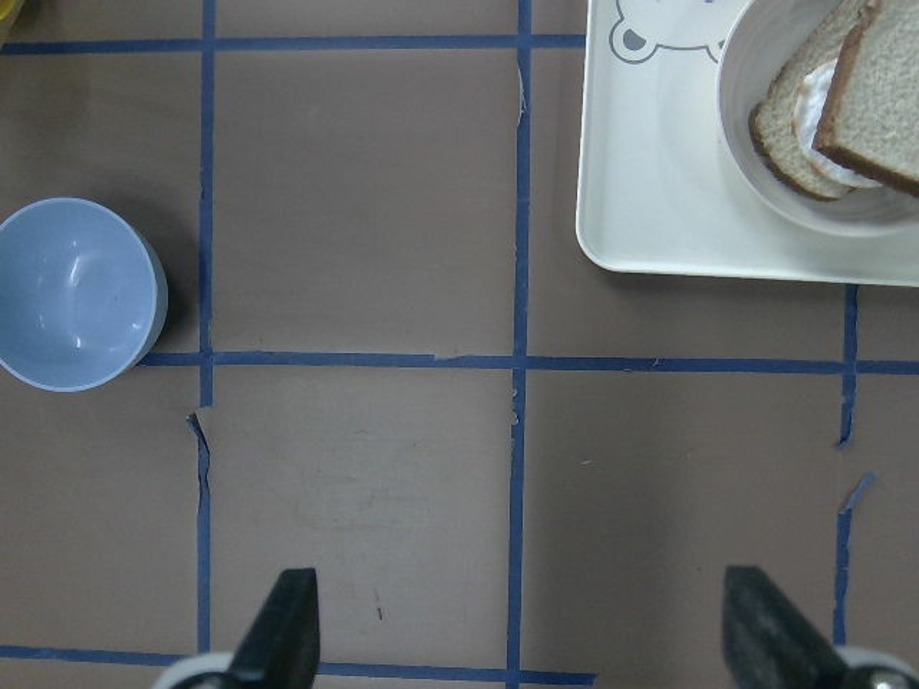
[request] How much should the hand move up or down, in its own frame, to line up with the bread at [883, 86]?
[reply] up by 19.6 cm
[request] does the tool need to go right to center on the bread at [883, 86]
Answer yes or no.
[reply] yes
